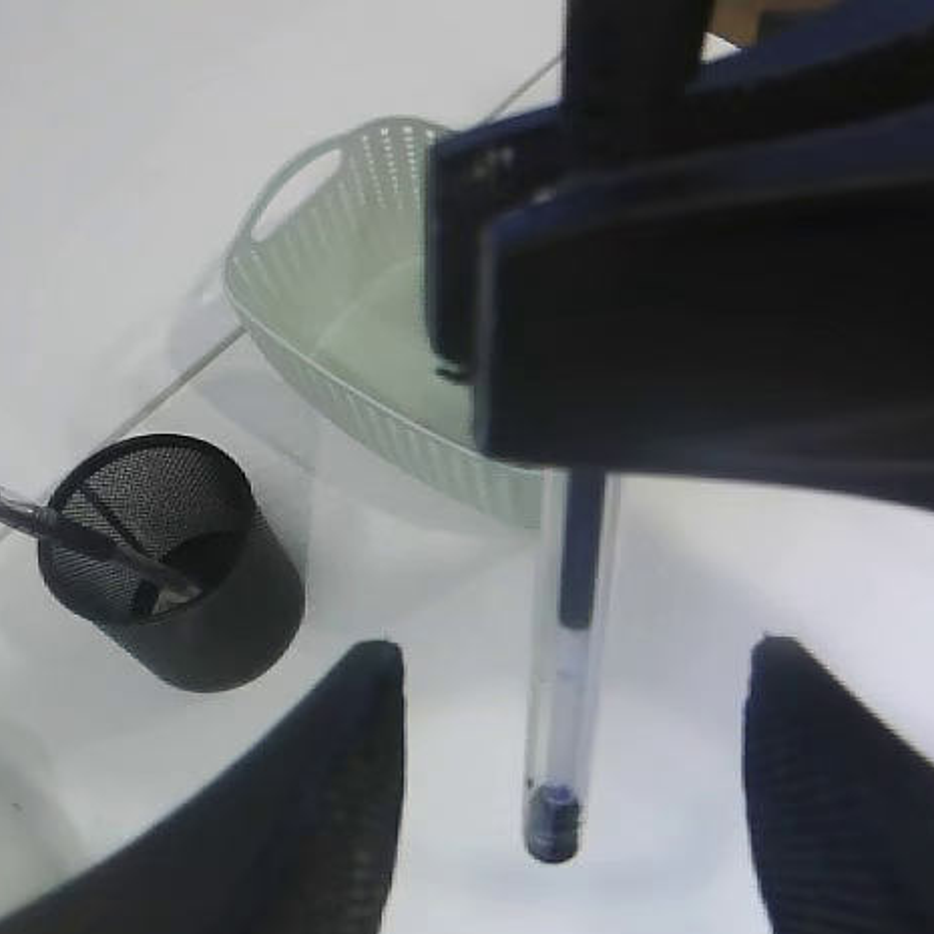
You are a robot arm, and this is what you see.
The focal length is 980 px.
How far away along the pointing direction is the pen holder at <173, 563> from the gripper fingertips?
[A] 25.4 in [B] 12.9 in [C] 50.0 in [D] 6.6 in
[B]
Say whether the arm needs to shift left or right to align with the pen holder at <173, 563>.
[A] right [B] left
[B]
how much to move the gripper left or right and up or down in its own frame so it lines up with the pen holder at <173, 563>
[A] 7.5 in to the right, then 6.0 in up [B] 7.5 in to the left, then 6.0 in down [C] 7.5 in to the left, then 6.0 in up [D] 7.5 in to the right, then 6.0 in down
[B]
